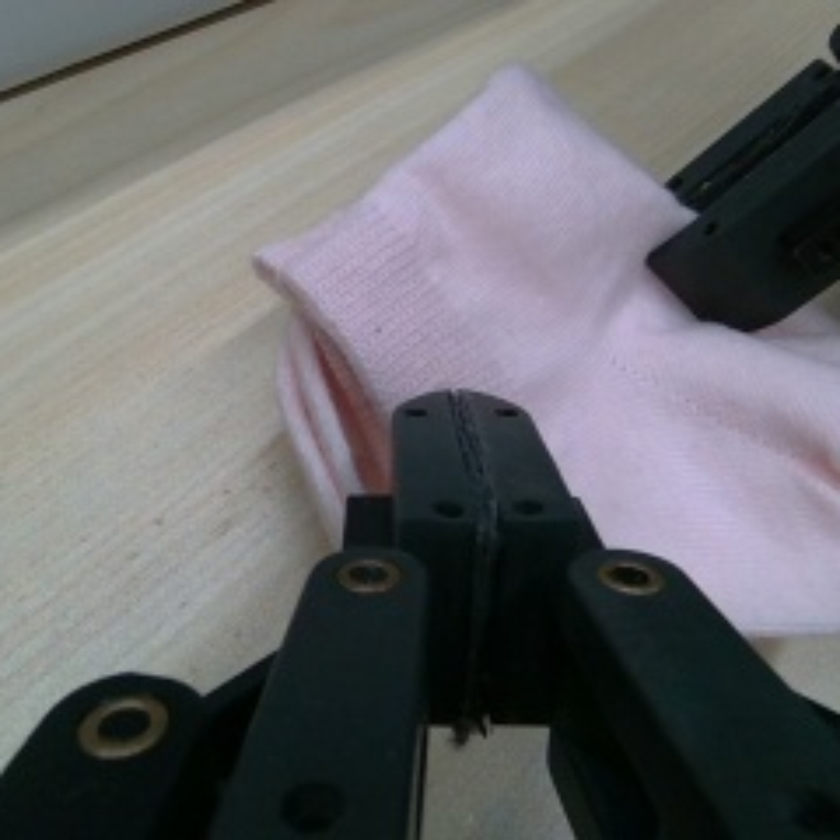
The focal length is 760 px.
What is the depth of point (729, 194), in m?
0.117
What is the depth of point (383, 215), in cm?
10.2
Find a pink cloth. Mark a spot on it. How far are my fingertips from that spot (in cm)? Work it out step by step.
Where the fingertips would meet: pixel (453, 470), depth ≈ 11.4 cm
Pink cloth: pixel (761, 463), depth ≈ 10.4 cm
Forward = object depth − fingertip depth = 10.4 − 11.4 = -1.0 cm
Right of the fingertips ≈ 4.2 cm
Down from the fingertips ≈ -0.2 cm
Distance = √(forward² + right² + down²) = √((-1.0)² + 4.2² + (-0.2)²) = 4.3 cm
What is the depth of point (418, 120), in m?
0.186
